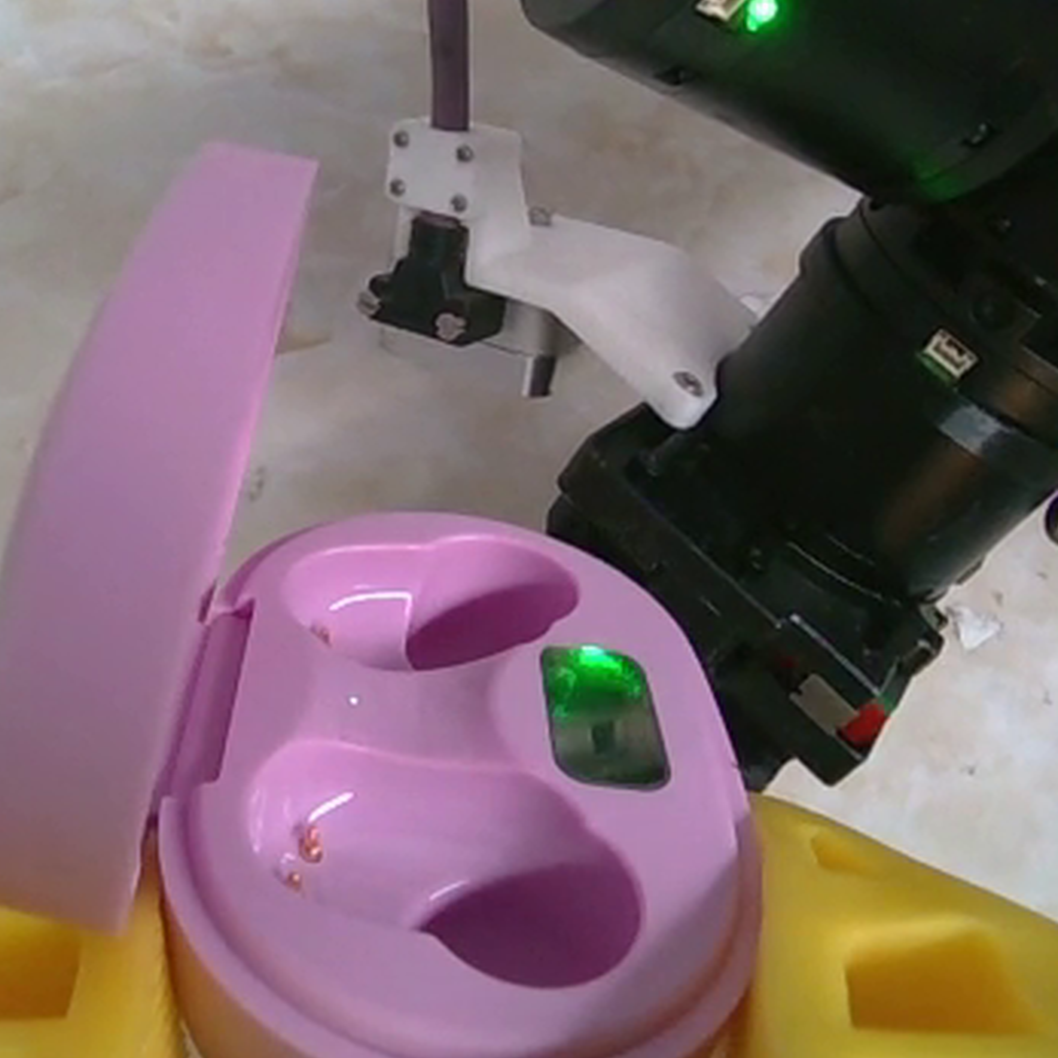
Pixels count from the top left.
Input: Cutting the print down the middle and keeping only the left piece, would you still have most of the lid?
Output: yes
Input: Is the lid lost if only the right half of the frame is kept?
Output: yes
